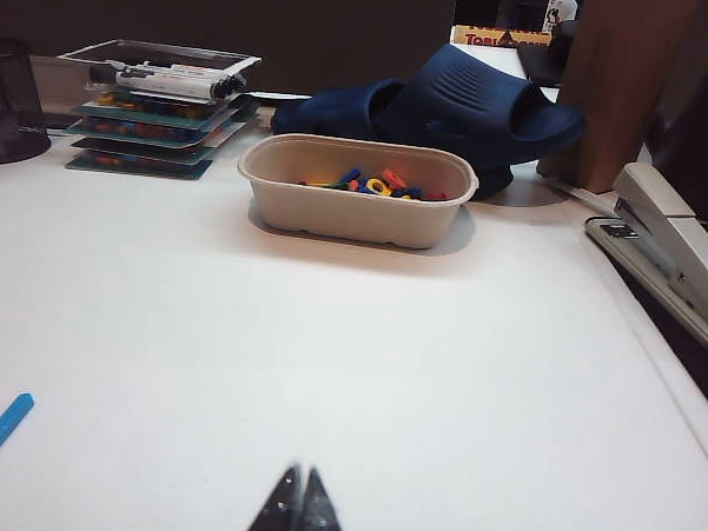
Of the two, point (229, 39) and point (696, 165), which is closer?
point (696, 165)

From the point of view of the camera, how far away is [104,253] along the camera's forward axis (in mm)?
392

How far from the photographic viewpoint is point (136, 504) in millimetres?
231

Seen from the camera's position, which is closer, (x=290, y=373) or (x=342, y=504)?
(x=342, y=504)

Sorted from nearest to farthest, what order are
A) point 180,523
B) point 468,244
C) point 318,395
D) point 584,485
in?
point 180,523
point 584,485
point 318,395
point 468,244

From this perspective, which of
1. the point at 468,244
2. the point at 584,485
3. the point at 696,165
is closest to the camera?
the point at 584,485

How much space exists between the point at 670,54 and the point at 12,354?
0.559m

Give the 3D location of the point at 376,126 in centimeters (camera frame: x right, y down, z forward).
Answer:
(2.1, -13.3, 51.3)

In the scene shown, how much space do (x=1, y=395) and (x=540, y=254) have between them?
37.4cm

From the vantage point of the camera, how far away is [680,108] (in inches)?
20.68

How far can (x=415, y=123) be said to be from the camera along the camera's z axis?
1.608 feet

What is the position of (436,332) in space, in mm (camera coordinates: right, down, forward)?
(53, 43, 342)

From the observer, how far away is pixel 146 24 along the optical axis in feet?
2.108

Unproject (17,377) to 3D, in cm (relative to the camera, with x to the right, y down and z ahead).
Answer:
(-18.0, 6.0, 28.7)

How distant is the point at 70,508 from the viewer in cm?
22.8

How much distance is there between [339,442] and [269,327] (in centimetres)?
9.6

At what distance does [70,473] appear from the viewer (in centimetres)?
24.2

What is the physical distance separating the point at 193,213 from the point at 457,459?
11.84 inches

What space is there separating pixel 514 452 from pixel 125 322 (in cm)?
23.6

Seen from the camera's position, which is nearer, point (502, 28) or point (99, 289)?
point (99, 289)

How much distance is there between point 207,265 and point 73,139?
298mm

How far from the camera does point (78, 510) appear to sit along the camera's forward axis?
227 millimetres

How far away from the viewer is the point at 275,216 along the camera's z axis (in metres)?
0.424
